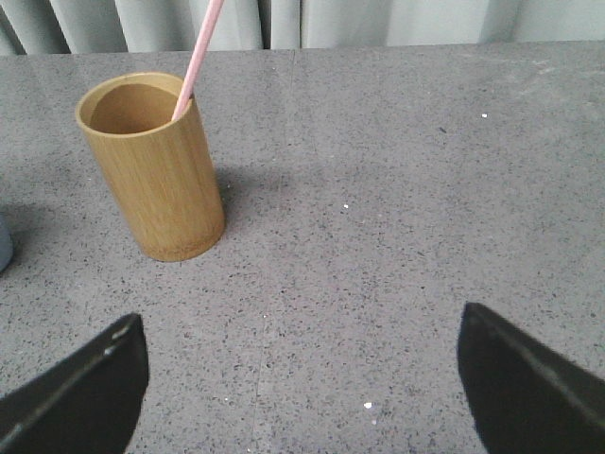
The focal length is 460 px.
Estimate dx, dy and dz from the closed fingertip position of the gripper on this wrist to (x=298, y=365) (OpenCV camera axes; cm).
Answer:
(-0.4, 7.0, 20.1)

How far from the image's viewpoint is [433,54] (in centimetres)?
60.3

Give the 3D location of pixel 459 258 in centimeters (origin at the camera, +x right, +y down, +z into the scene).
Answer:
(12.9, 3.4, 37.5)

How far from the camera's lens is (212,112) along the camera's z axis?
0.538m

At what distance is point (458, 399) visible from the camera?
0.976 feet

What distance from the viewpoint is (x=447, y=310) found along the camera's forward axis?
34.2 centimetres

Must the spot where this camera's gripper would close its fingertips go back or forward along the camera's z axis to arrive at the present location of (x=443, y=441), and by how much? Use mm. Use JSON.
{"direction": "forward", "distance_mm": 164}

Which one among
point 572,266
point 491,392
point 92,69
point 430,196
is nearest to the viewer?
point 491,392

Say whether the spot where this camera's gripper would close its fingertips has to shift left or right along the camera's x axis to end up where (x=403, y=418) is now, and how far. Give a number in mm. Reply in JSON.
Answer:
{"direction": "right", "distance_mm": 61}

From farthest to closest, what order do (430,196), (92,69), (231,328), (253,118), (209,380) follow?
(92,69)
(253,118)
(430,196)
(231,328)
(209,380)

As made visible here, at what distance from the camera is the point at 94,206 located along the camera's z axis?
1.431 ft

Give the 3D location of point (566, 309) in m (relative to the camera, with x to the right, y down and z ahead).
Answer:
(0.192, 0.067, 0.338)

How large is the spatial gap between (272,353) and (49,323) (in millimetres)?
170

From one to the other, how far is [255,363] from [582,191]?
0.325 meters

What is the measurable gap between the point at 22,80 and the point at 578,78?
68.4cm

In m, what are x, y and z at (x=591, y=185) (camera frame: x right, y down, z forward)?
(0.264, -0.027, 0.425)

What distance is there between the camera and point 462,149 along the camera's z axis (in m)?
0.469

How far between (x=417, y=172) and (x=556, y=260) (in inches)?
5.59

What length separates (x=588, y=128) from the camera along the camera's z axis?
483mm

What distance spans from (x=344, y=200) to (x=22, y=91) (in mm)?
443

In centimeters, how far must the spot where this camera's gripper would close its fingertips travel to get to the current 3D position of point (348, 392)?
20.6

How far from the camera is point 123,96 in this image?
34.8cm

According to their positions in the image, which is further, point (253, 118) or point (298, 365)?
point (253, 118)

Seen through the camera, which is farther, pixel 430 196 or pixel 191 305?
pixel 430 196

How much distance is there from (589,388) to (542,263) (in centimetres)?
32.6

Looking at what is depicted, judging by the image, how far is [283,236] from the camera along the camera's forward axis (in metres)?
0.399

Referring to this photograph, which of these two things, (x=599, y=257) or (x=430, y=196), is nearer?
(x=599, y=257)
